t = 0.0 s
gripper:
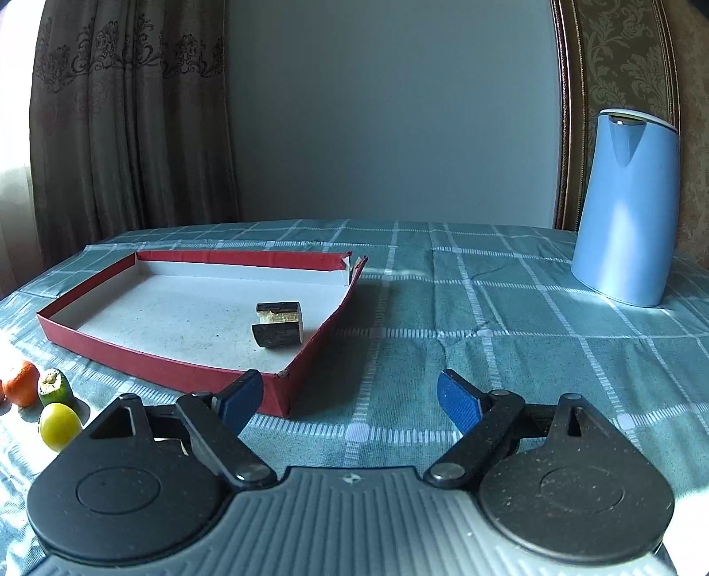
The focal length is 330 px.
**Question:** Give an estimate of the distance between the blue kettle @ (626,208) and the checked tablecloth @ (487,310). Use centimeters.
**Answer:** It comes to 21.8 cm.

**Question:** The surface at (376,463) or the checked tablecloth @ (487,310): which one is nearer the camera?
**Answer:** It looks like the surface at (376,463) is nearer.

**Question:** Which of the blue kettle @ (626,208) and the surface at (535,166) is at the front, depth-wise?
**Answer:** The blue kettle @ (626,208), it seems.

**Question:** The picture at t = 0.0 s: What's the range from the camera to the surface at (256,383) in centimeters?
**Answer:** 11.9 cm, roughly.

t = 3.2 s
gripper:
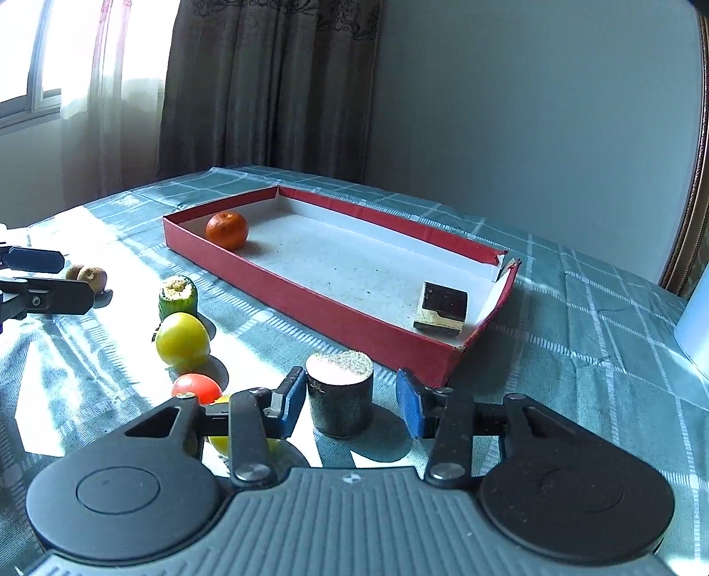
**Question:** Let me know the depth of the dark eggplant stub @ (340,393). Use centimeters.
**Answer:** It's roughly 14.8 cm from the lens.

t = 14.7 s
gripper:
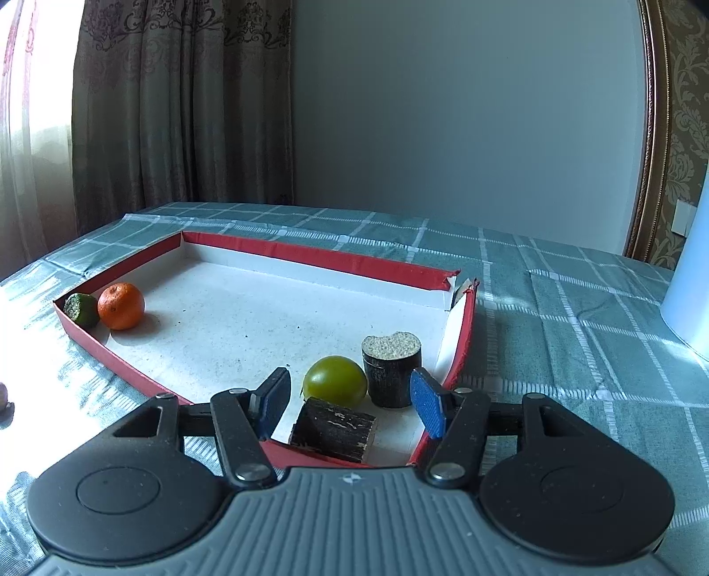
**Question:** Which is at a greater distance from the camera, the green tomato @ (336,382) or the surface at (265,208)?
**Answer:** The surface at (265,208) is the farther one.

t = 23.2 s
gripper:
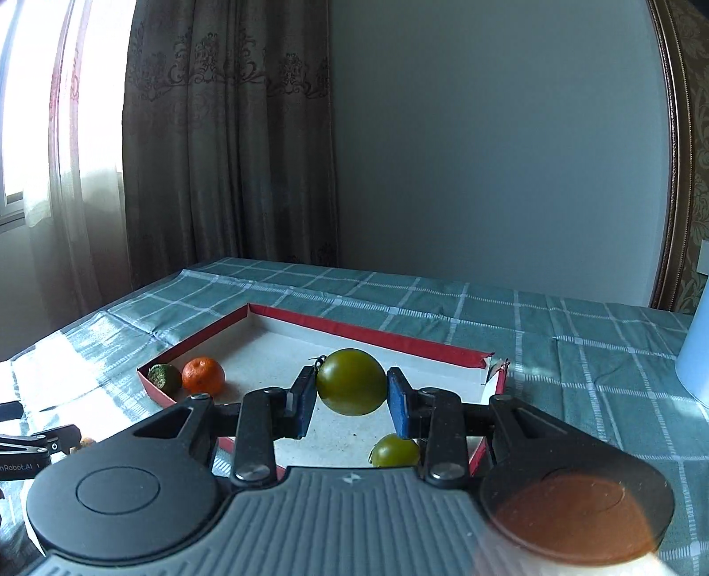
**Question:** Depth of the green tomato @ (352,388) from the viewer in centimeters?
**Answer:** About 12.6 cm.

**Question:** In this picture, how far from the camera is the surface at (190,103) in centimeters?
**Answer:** The camera is 76.9 cm from the surface at (190,103).

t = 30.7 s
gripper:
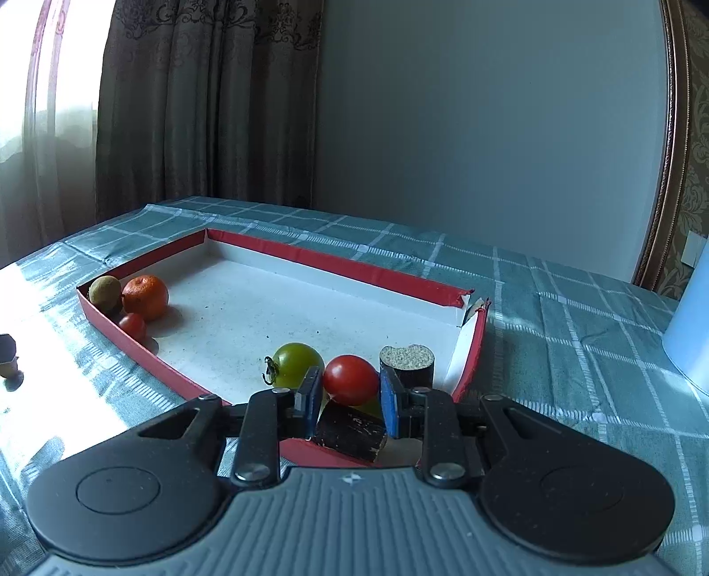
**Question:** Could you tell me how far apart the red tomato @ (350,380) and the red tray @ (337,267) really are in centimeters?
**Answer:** Around 18.0 cm.

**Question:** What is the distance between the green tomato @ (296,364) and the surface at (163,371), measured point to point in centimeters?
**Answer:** That's roughly 8.4 cm.

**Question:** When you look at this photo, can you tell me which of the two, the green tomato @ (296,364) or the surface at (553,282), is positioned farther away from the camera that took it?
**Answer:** The surface at (553,282) is deeper.

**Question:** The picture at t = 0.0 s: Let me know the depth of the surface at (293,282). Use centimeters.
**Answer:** Around 35.3 cm.

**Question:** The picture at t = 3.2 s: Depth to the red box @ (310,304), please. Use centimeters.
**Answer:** Somewhere near 21.7 cm.

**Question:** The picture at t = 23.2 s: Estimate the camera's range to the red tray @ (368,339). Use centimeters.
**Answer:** The depth is 36.2 cm.

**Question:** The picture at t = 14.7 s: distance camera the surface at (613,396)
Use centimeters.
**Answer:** It's 17.3 cm away.

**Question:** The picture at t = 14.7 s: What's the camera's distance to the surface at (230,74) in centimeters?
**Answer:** The camera is 92.9 cm from the surface at (230,74).

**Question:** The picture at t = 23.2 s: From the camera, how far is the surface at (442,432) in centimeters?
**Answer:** Around 7.1 cm.

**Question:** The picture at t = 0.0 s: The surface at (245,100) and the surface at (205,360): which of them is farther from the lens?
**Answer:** The farther one is the surface at (245,100).

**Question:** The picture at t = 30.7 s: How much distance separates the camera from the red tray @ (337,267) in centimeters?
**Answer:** 32.0 cm from the camera.

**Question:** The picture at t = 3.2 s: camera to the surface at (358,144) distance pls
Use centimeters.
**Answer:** Somewhere near 129.7 cm.

